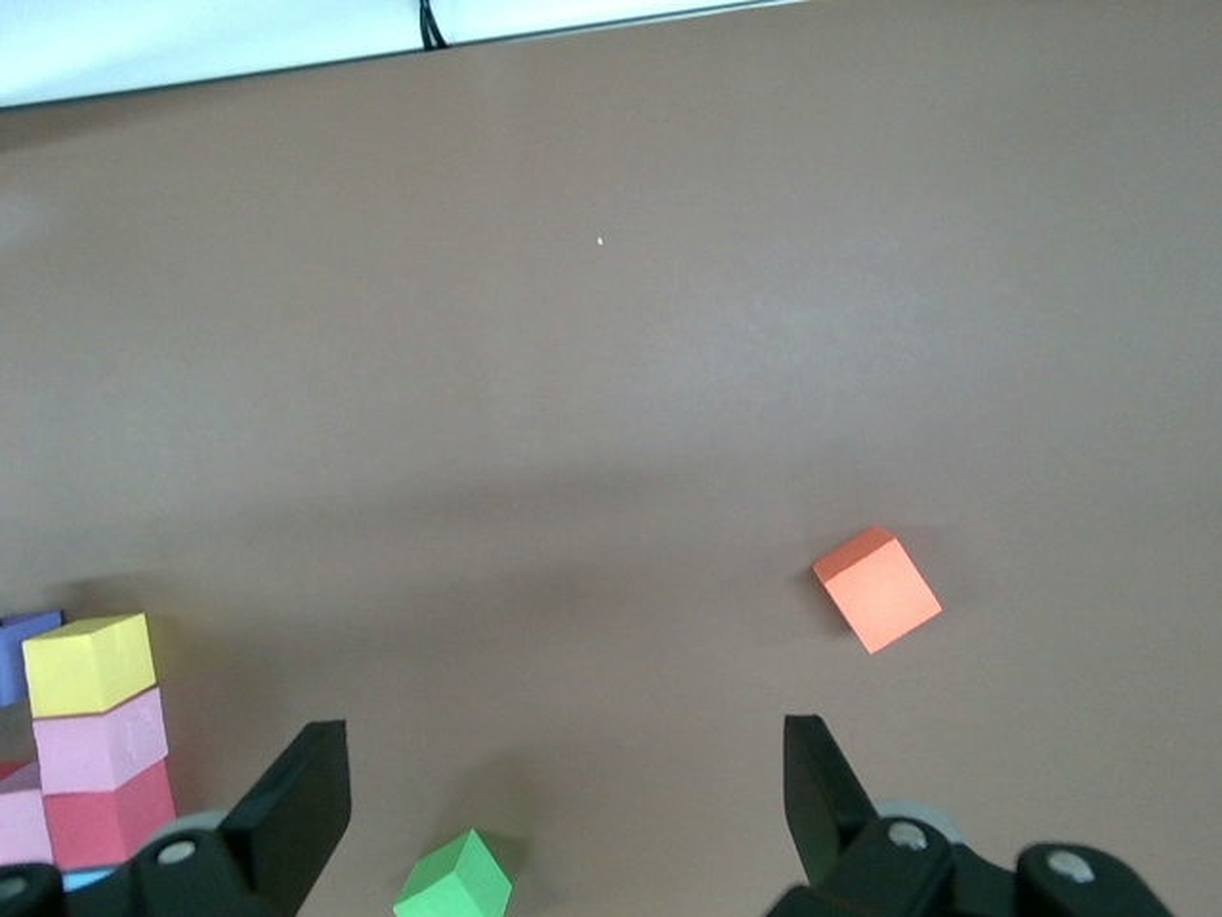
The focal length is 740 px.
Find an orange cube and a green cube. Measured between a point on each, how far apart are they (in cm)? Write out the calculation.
Orange cube: pixel (881, 593), depth ~ 52.5 cm
Green cube: pixel (461, 879), depth ~ 56.6 cm
Difference in the image plane ~ 38.4 cm
Depth difference = 56.6 - 52.5 = 4.1 cm
Straight-line distance = sqrt(difference in the image plane**2 + depth difference**2) = sqrt(38.4**2 + 4.1**2) = 38.6 cm
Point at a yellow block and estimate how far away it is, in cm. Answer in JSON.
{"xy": [90, 663], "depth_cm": 56.6}
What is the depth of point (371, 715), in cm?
62.2
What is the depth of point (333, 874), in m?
0.637
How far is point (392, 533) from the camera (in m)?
0.607
